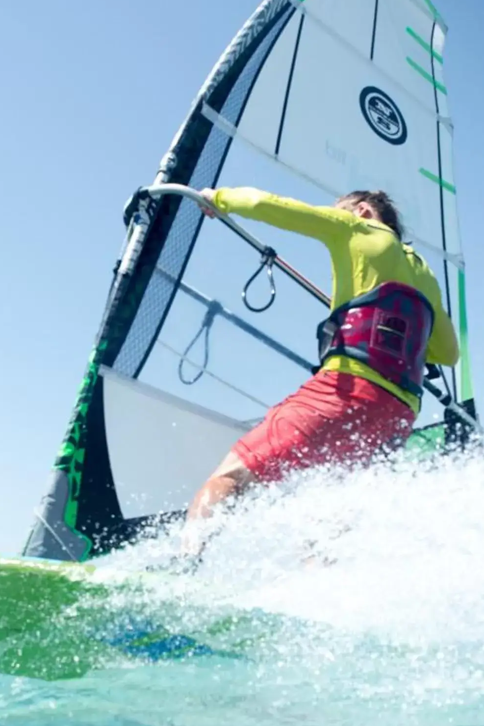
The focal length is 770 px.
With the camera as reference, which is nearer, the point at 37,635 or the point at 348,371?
the point at 37,635

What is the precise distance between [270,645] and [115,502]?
7.31 ft

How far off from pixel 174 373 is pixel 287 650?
9.04 feet

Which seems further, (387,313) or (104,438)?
(104,438)

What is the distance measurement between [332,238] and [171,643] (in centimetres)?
206

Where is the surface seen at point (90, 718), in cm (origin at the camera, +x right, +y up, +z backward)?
(-45, -107, -216)

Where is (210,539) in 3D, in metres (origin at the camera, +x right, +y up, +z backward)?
(-0.13, -0.75, -3.23)

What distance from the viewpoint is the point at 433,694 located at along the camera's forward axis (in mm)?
2358

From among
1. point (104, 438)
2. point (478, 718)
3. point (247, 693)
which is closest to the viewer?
point (478, 718)

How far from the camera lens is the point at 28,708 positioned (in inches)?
94.5

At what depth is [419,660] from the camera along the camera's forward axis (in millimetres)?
2691

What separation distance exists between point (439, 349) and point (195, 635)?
2320mm

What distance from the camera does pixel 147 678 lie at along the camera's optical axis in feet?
9.97

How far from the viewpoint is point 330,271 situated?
19.3 feet

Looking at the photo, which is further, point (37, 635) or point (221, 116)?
point (221, 116)

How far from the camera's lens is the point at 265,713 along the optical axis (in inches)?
87.1

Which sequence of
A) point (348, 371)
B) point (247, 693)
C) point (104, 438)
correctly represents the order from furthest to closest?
point (104, 438), point (348, 371), point (247, 693)

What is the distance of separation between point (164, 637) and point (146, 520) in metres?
2.00

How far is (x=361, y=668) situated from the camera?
2726 mm

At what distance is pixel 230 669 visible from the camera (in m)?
3.29

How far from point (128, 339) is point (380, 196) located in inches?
74.9

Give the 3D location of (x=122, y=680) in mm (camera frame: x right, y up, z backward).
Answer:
(-485, -1304, -2981)

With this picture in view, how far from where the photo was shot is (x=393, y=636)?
2.71m
